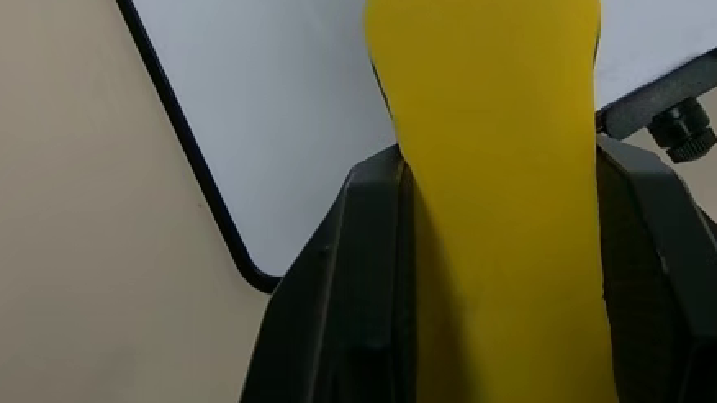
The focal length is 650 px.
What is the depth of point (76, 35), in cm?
19.3
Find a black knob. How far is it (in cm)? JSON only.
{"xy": [681, 131], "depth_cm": 16.1}
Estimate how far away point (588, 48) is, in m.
0.088
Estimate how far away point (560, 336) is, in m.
0.083
